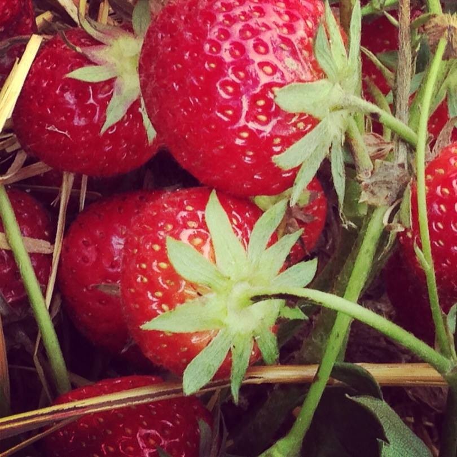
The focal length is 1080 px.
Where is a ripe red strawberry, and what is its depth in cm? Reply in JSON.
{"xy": [161, 276], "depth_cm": 18.5}
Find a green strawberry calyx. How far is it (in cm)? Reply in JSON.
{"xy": [233, 294], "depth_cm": 17.6}
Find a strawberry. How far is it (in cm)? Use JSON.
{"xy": [205, 282], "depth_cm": 17.6}
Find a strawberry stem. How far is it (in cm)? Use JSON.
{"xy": [422, 201], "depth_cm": 17.0}
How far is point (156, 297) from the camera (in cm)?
18.5
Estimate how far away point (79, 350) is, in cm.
24.6
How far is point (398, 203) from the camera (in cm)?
18.0
